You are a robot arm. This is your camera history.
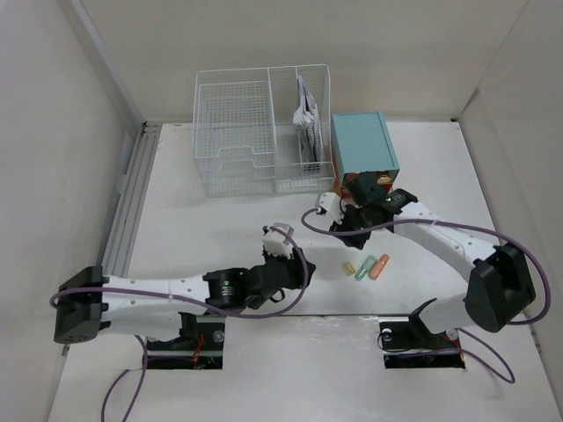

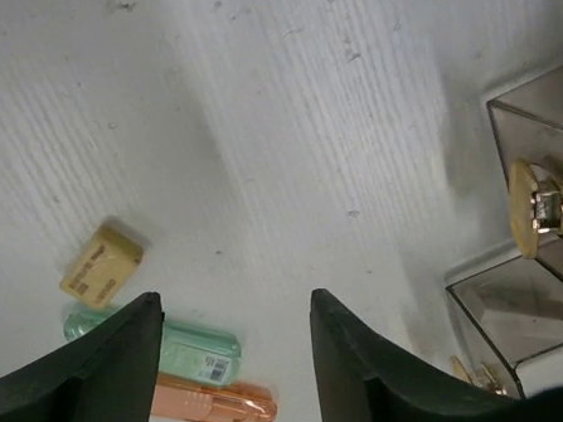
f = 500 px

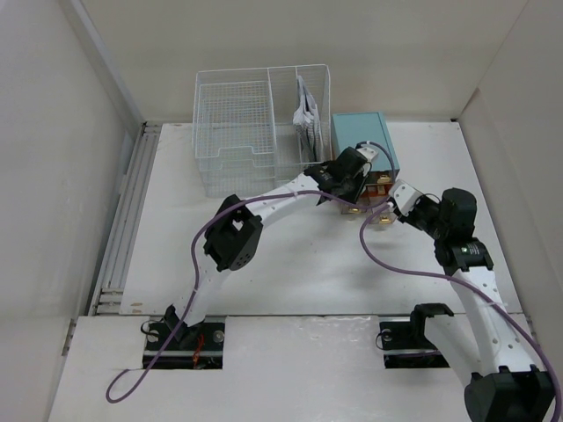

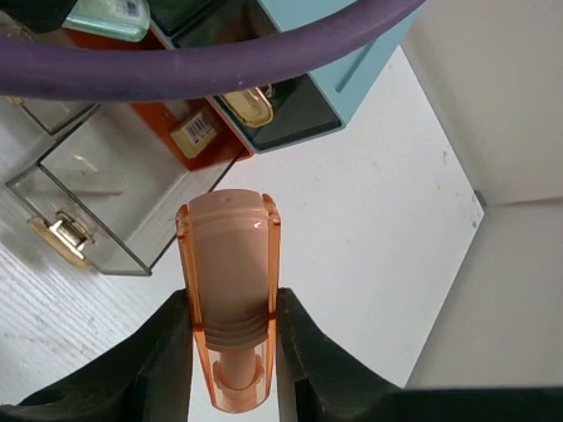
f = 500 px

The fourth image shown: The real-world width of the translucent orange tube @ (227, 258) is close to 2.4 cm.
